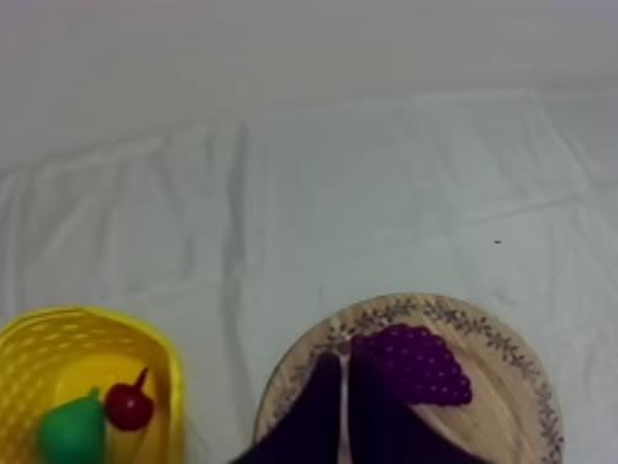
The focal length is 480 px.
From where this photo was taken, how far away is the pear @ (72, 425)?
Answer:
0.37 metres
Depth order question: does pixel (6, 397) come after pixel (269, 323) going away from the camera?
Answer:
no
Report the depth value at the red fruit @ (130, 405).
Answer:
0.41 metres
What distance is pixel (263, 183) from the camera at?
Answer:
0.58 metres
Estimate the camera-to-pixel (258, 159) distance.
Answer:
0.60 metres
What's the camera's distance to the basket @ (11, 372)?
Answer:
0.37 metres
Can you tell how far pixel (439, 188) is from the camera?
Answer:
0.58 metres
